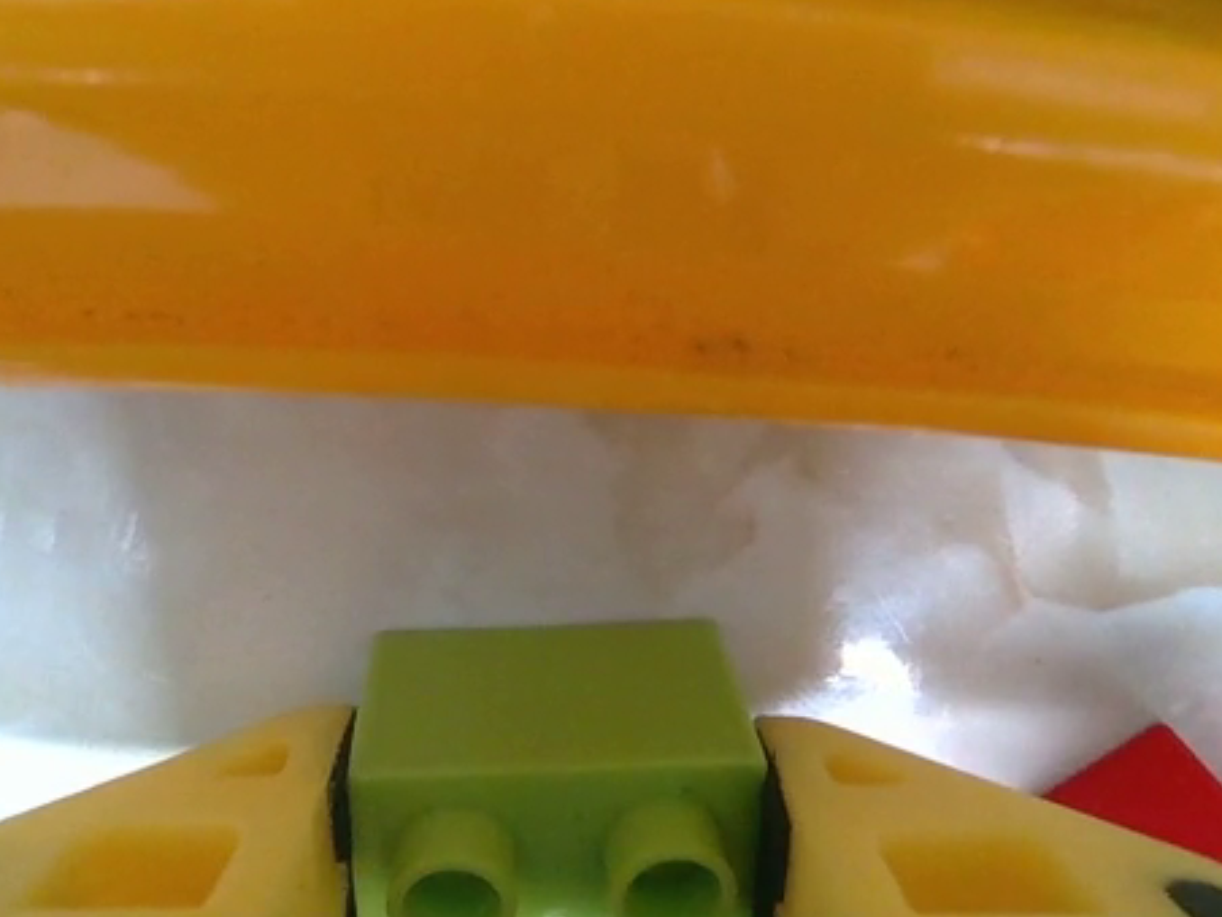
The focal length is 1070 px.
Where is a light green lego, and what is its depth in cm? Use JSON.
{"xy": [558, 783], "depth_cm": 7.8}
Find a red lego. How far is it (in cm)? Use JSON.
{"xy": [1147, 788], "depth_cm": 10.0}
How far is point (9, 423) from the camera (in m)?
0.09
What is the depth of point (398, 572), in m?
0.09
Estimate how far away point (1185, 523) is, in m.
0.10
